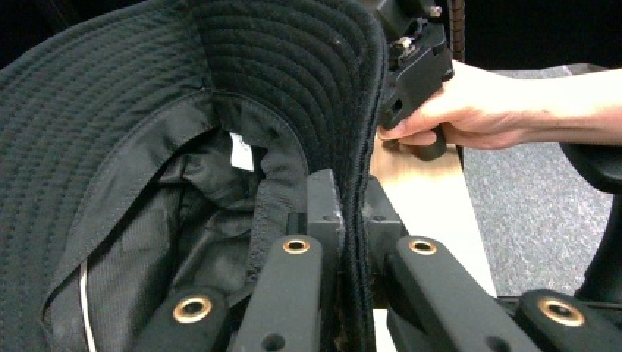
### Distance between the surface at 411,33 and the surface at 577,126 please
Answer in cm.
It's about 15.9 cm.

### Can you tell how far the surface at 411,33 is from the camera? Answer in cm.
It's 21.5 cm away.

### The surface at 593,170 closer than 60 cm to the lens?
Yes

